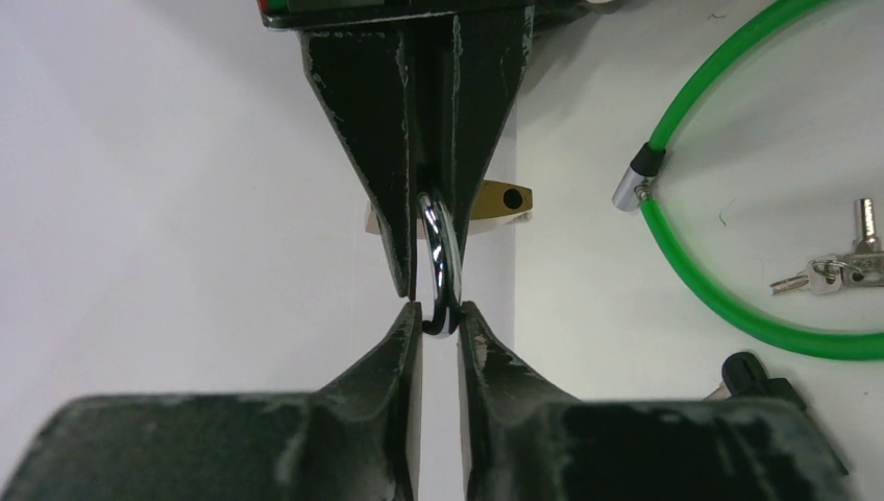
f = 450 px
**Question:** Sideways move to line up with the key @ [820, 279], please. [cm] Round it.
**Answer:** 18 right

**Question:** Distance of the key @ [820, 279] from the lens? [cm] Round it.
**Answer:** 22

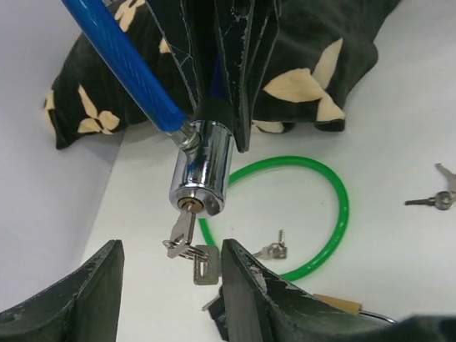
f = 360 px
**Question:** Sideways move to line up with the key @ [440, 200], please. [cm] Round it.
**Answer:** 27 right

**Question:** Distance of the key @ [440, 200] from the lens? [cm] Round it.
**Answer:** 37

